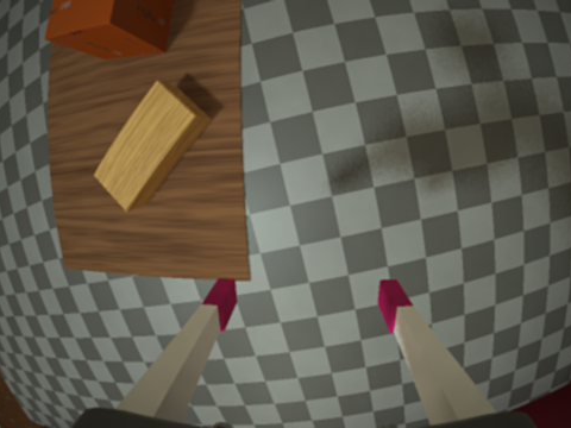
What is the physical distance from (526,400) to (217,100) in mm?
582

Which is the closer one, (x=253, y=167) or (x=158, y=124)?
(x=158, y=124)

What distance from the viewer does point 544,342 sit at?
0.300 m

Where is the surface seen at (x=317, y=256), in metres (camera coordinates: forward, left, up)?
(0.310, -0.031, -0.042)

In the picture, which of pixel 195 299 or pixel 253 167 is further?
pixel 195 299

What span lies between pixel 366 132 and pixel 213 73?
15.9 cm

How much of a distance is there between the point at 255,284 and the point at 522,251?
0.301 metres

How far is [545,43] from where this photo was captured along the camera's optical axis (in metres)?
0.231

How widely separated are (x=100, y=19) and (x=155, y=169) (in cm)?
14.1

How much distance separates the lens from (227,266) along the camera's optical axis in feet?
1.054

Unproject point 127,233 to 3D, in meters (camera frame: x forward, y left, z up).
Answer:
(0.329, 0.179, -0.022)

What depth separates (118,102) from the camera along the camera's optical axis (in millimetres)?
300

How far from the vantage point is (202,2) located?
269mm

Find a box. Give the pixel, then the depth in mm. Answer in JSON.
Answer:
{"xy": [111, 26], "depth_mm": 196}

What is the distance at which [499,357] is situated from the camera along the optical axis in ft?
1.021

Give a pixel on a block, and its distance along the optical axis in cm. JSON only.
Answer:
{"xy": [150, 145], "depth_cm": 26.3}

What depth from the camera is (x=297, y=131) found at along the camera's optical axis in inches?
11.35

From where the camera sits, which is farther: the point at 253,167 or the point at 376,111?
the point at 253,167

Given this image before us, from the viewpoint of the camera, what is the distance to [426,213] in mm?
289
